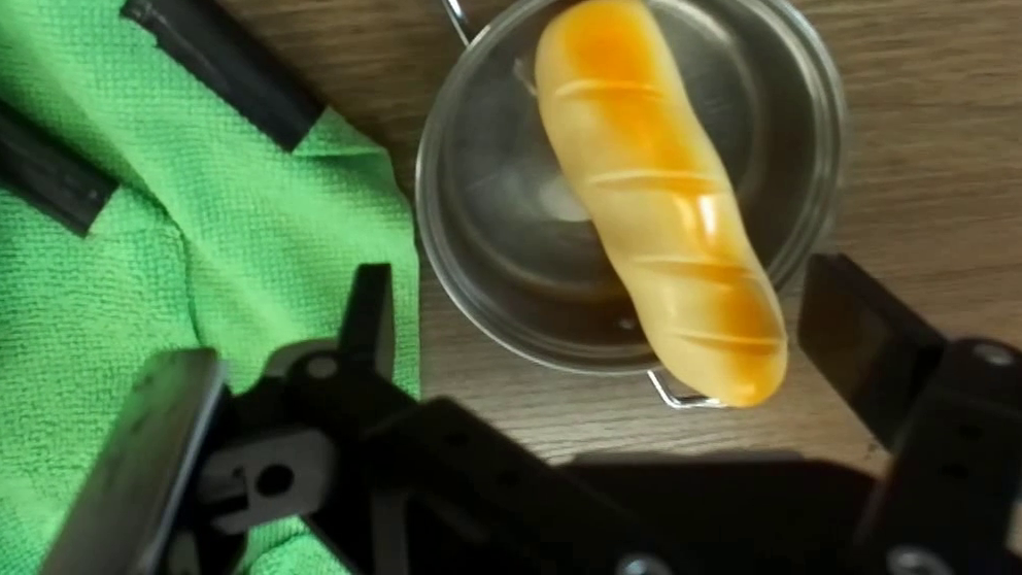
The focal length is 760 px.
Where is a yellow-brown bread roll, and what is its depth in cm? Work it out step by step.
Pixel: (658, 193)
Endpoints: (567, 8), (754, 405)
Size in pixels = sqrt((754 - 567)^2 + (405 - 8)^2) = 439 px
Physical size: about 9.8 cm
Distance = focal length * physical size / size in pixels = 760 * 9.8 / 439 = 17.0 cm
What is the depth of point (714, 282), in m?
0.16
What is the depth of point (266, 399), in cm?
11.4
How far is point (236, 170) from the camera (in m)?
0.19
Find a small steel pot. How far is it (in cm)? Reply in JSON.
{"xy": [474, 244], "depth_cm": 20.0}
